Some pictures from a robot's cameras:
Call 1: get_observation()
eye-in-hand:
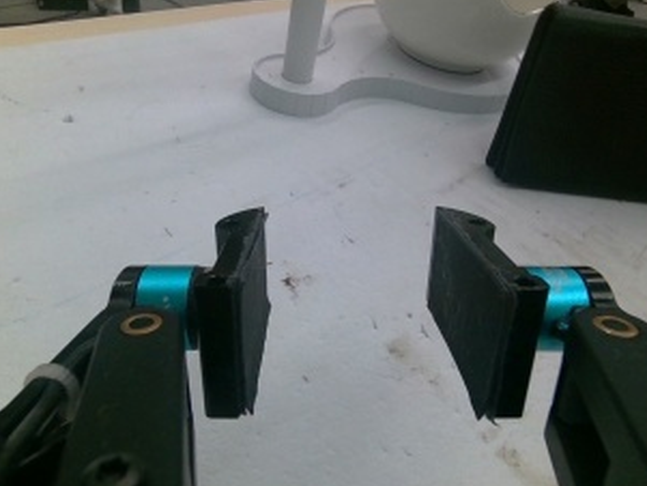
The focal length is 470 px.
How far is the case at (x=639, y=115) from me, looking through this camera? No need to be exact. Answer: Approximately 10 inches
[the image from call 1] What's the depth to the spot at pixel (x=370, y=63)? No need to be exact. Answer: Approximately 13 inches
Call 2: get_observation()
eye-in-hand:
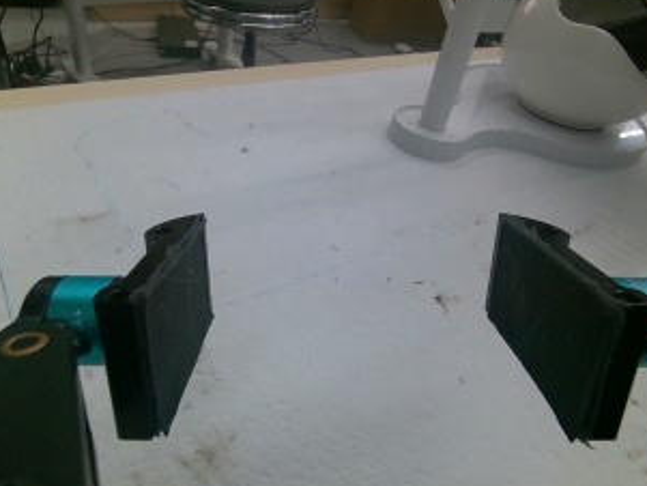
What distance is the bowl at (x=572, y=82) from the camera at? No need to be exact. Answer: Approximately 13 inches
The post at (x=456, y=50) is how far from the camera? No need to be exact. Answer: Approximately 12 inches
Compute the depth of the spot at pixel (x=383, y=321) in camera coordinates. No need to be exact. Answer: Approximately 8 inches
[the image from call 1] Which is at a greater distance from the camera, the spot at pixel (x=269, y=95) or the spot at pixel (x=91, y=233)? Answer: The spot at pixel (x=269, y=95)
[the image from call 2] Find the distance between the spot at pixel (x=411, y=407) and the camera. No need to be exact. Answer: Approximately 7 inches
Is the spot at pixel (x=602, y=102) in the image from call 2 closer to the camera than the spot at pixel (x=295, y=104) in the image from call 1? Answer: No
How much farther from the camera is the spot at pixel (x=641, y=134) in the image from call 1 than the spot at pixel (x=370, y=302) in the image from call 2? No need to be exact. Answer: 2 inches
